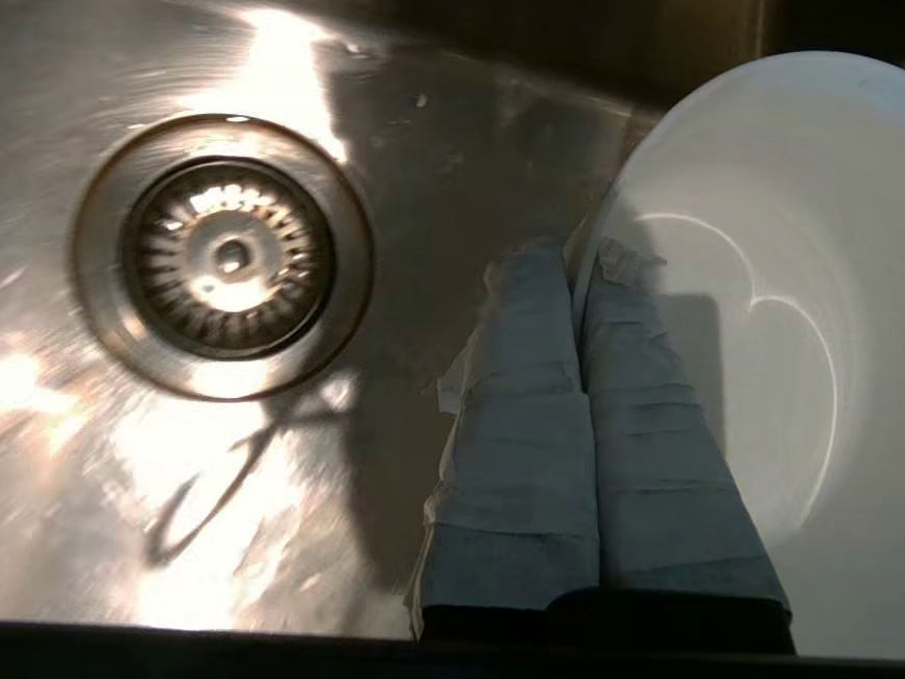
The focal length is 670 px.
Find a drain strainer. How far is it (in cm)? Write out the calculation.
Pixel: (223, 236)
Opposite edges: (73, 256), (370, 256)
Size in pixels = 370 - 73 = 297 px
Physical size ~ 11.8 cm
Depth = focal length * physical size / size in pixels = 670 * 11.8 / 297 = 26.6 cm
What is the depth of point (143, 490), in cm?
27.4
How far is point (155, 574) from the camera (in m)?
0.28
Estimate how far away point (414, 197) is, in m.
0.30
